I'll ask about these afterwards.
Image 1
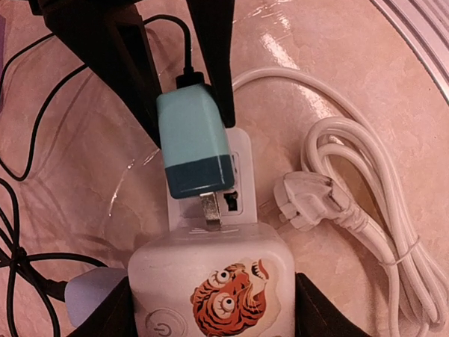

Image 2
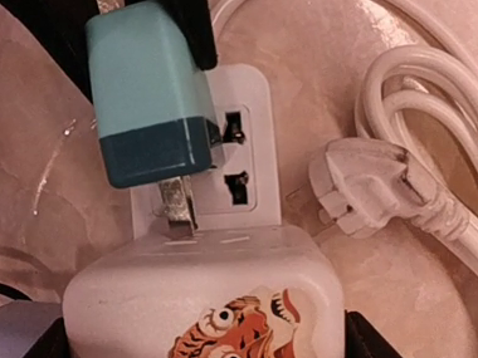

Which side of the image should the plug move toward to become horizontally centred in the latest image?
Right.
